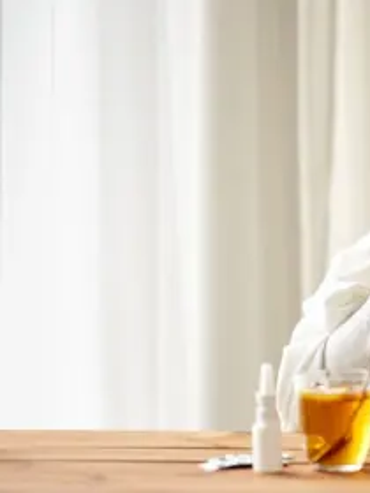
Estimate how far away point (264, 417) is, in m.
2.064
